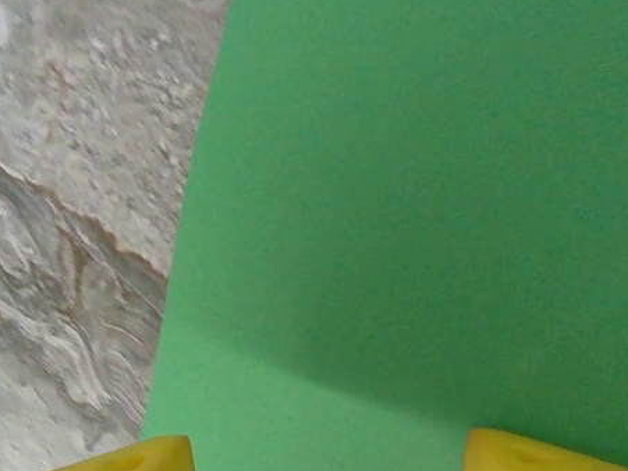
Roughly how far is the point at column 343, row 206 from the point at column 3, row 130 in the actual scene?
About 10.4cm
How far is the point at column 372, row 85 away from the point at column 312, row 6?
About 1.8cm
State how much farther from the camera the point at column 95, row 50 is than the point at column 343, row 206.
About 2.6cm
